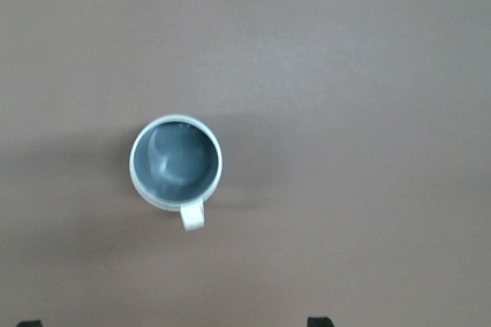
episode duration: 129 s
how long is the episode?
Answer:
The episode is 129 s long.
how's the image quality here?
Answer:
A bit soft and grainy
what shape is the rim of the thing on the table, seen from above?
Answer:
The rim is round.
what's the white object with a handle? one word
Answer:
Mug
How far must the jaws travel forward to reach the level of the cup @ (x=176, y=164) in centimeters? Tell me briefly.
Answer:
Around 32.5 cm to go.
